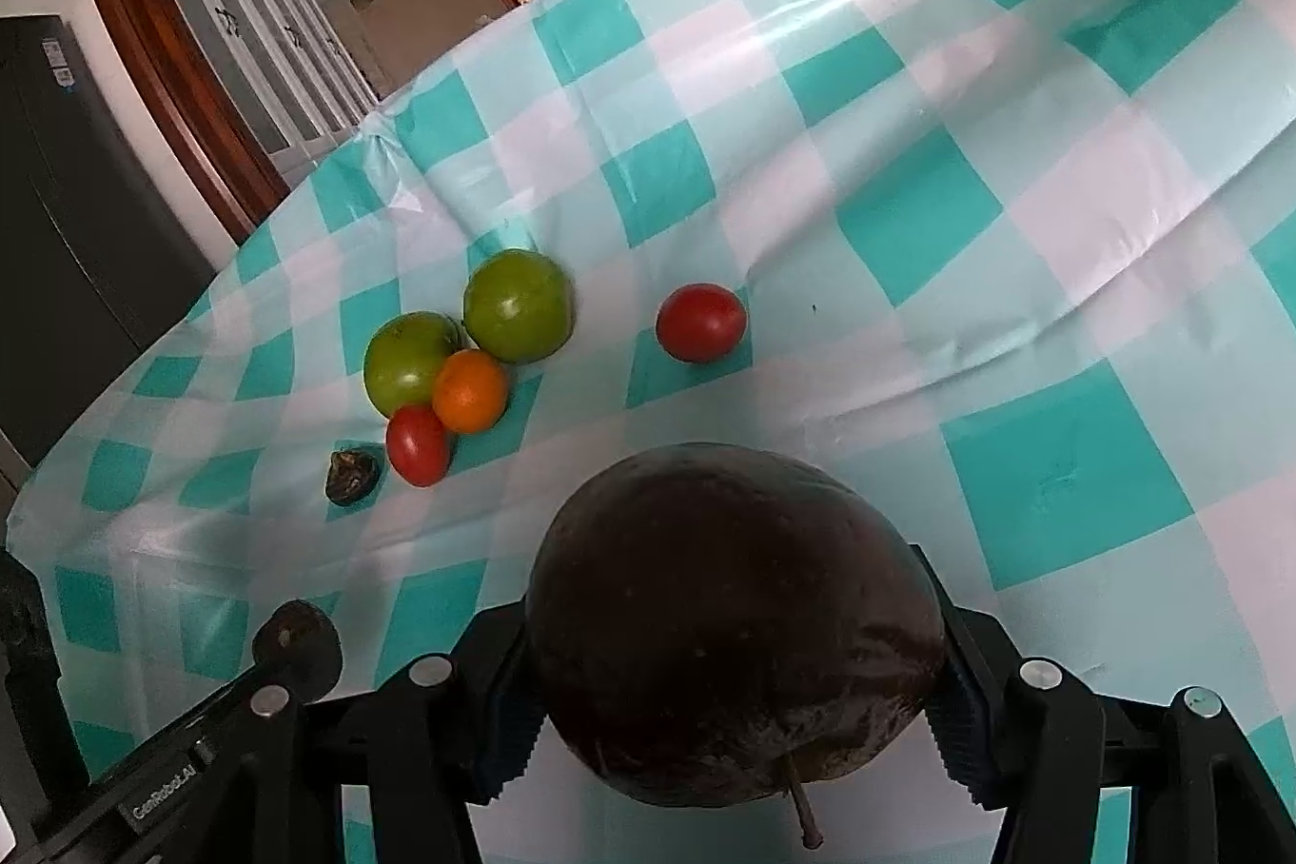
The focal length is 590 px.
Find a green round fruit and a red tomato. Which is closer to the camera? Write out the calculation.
Green round fruit: pixel (519, 301), depth ≈ 26.8 cm
Red tomato: pixel (703, 318), depth ≈ 22.0 cm
Depths: 22.0 < 26.8
Closer: red tomato
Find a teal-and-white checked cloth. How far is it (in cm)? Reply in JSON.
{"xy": [1089, 181], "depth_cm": 14.2}
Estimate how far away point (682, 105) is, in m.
0.29
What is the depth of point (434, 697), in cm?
6.8
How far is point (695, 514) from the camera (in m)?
0.08
